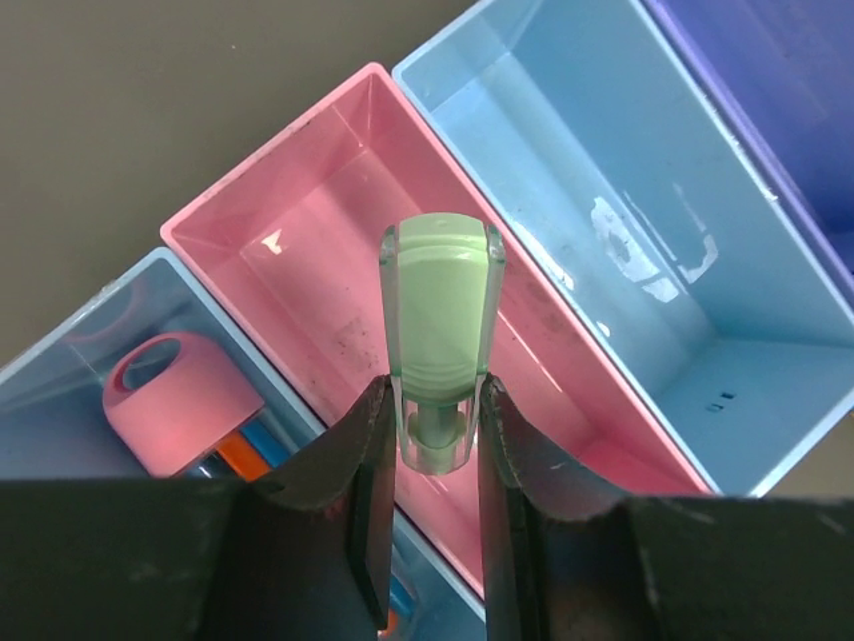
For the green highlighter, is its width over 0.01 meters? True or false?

True.

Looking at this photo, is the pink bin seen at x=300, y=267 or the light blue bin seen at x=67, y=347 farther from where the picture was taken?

pink bin

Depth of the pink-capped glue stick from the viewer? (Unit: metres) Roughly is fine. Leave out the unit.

0.16

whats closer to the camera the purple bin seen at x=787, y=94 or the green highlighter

green highlighter

